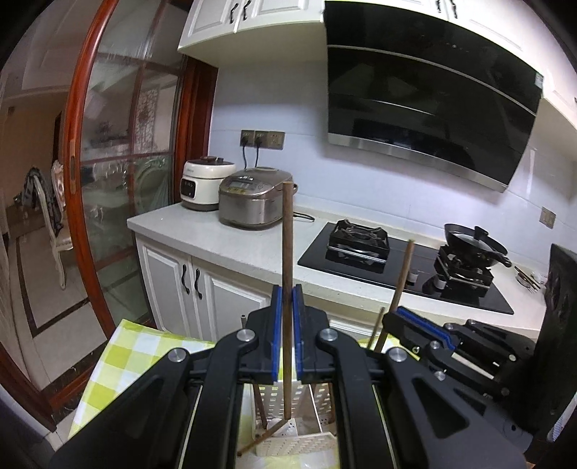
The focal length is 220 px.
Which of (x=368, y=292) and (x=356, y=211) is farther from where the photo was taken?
(x=356, y=211)

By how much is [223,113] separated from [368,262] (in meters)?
1.11

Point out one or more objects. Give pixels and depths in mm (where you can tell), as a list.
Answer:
- yellow-green checked tablecloth (119, 361): 314 mm
- white perforated utensil basket (307, 438)
- pan (472, 245): 552 mm
- dark wooden chopstick (287, 253)
- white counter (224, 245): 701 mm
- black gas hob (396, 266)

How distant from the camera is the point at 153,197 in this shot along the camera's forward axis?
1116mm

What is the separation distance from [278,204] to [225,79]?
900 mm

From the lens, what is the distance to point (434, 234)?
3.057 feet

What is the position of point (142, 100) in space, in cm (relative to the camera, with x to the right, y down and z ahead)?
(-74.2, -70.3, 79.3)

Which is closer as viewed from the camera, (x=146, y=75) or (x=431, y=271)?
(x=431, y=271)

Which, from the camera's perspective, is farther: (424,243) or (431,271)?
(424,243)

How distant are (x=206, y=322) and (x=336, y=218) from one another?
0.76 m

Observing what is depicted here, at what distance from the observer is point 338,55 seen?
1.923ft

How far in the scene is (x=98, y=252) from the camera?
79.0 cm

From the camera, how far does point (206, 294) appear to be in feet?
2.50

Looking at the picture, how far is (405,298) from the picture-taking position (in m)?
0.52

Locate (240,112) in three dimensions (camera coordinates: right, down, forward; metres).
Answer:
(-0.264, -0.697, 1.086)

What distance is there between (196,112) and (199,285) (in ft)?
3.35

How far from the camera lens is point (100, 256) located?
803 mm

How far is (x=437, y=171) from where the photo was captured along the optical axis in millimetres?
838
